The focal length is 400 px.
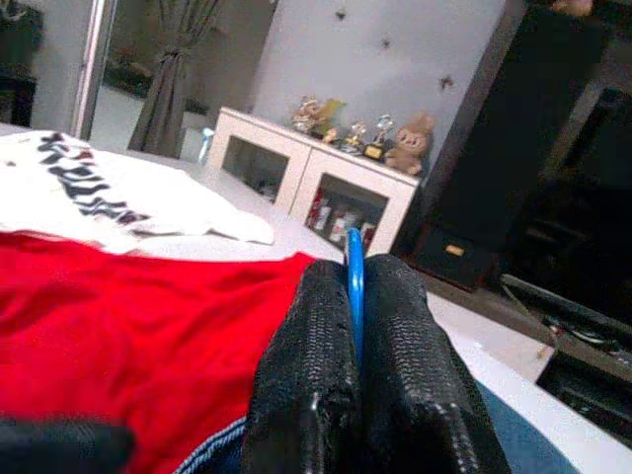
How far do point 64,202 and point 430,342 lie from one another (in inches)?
25.42

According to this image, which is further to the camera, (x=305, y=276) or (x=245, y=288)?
(x=245, y=288)

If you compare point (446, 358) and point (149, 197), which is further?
point (149, 197)

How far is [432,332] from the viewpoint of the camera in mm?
66

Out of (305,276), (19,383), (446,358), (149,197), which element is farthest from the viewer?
(149,197)

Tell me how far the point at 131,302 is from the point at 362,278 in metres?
0.383

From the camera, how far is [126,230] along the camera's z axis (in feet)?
1.888

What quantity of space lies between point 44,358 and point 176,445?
0.120m

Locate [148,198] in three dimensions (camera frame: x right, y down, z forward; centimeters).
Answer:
(-30.2, -6.2, 71.8)

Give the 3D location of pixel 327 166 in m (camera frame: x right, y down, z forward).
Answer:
(0.038, -0.219, 1.305)

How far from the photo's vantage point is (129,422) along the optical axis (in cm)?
27.4

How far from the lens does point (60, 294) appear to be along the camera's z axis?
0.374 m

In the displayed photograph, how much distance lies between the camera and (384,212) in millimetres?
1276

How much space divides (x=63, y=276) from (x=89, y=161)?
19.05 inches

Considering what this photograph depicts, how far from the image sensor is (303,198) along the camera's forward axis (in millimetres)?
1347

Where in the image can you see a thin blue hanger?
(355,286)

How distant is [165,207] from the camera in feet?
2.298

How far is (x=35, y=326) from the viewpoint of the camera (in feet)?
1.073
